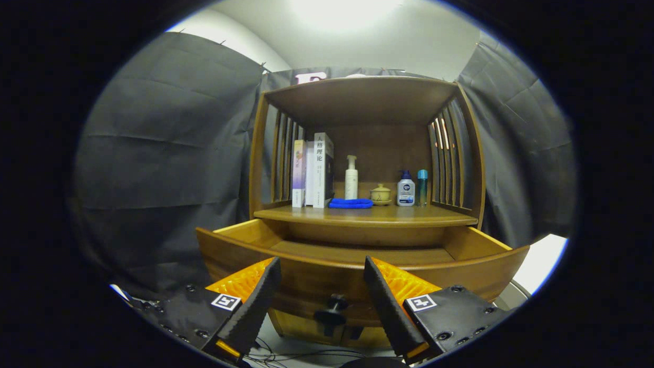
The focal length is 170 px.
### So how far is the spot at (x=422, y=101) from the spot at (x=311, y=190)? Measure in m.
0.482

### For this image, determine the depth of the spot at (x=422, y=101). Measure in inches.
16.1

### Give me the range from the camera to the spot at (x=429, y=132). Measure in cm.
57.4

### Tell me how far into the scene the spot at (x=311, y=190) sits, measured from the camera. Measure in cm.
54.6

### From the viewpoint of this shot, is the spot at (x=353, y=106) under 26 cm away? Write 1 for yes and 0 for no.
0

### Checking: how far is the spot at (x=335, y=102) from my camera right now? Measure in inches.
19.1

